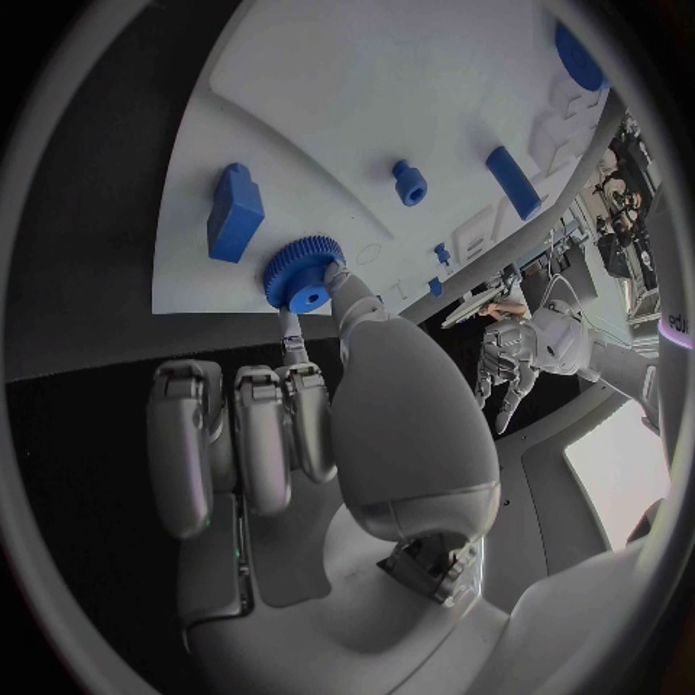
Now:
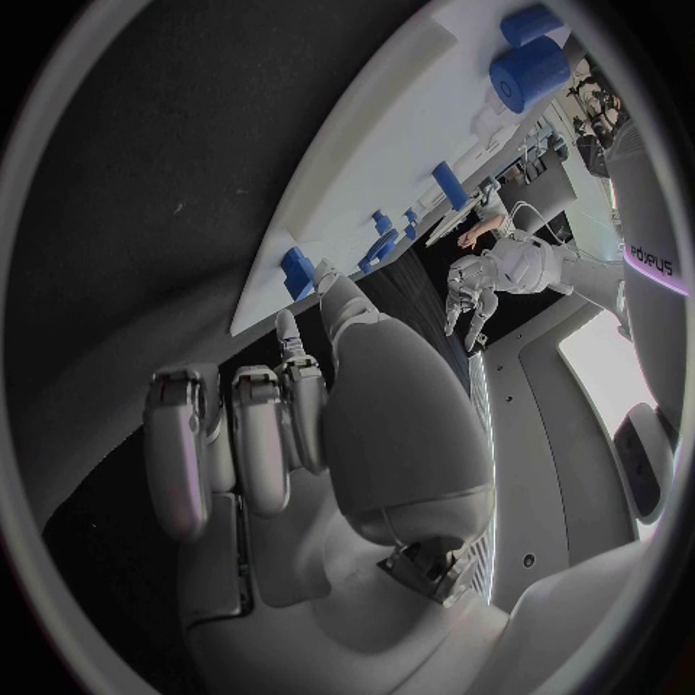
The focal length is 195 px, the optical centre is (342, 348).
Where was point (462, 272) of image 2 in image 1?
[499, 337]
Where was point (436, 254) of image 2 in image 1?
[450, 341]
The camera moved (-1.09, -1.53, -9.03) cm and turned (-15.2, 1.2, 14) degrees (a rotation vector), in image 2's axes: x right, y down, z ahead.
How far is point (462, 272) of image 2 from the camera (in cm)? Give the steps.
In image 1: (499, 337)
Lens distortion: too large to triangulate
Depth ~ 32.0 cm
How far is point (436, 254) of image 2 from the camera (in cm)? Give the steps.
In image 1: (450, 341)
Lens distortion: too large to triangulate
Depth ~ 268.5 cm
